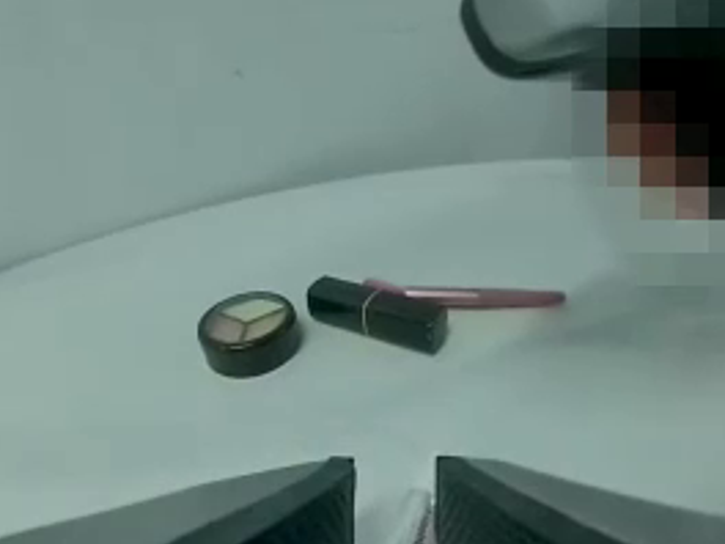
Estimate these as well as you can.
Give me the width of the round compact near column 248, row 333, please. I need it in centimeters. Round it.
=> 5 cm
